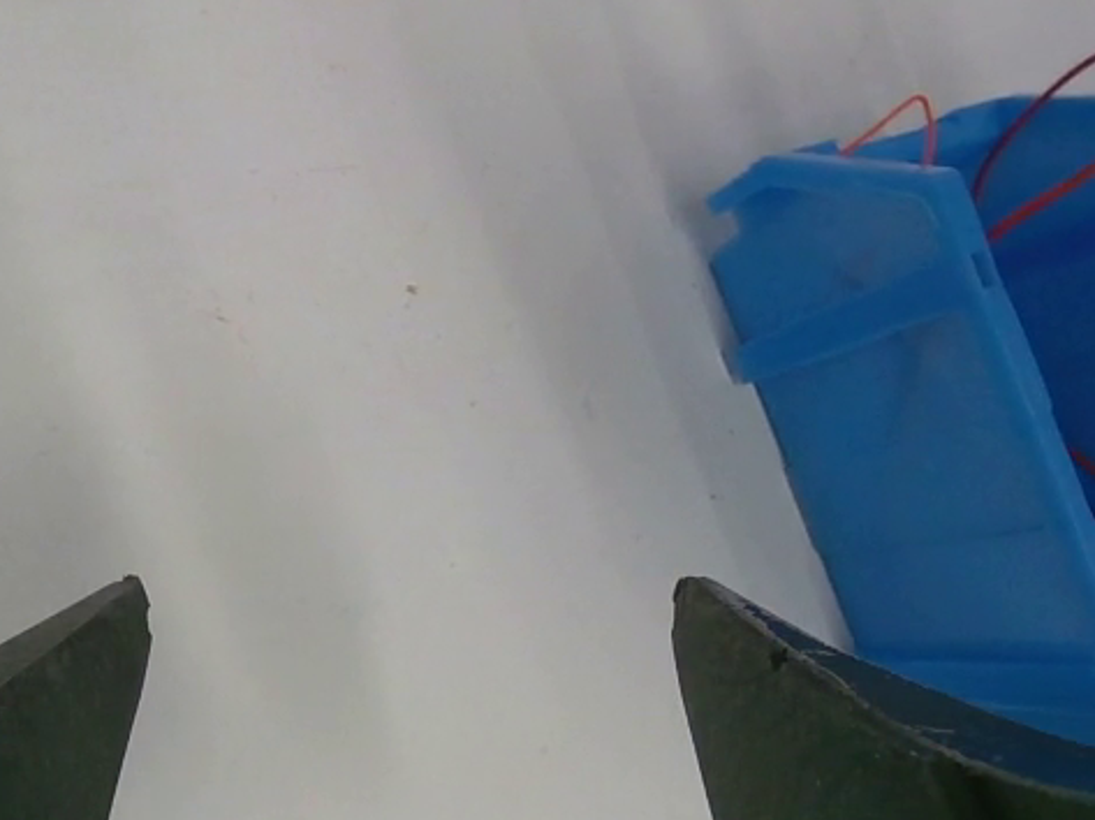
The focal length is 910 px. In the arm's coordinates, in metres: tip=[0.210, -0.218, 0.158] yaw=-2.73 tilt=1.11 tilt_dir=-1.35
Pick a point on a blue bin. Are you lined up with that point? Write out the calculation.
Blue bin: pixel (931, 367)
Where the gripper would land, going straight down: (243, 639)
Offset right in the picture ≈ 0.208 m
Offset up in the picture ≈ 0.086 m
Picture right, in the arm's axes = (cos(yaw), sin(yaw)) = (cos(-2.73), sin(-2.73)) = (-0.916, -0.400)
Picture up, in the arm's axes = (-sin(yaw), cos(yaw)) = (0.400, -0.916)
Move = offset right · picture right + offset up · picture up = 0.208 · (-0.916, -0.400) + 0.086 · (0.400, -0.916) = (-0.156, -0.162) m
New position = tip + move = (0.210, -0.218) + (-0.156, -0.162) = (0.054, -0.380) m
Distance to move = √((-0.156)² + (-0.162)²) = 0.225 m
Lined up (within 0.02 m)? 0.225 ≥ 0.02, so no
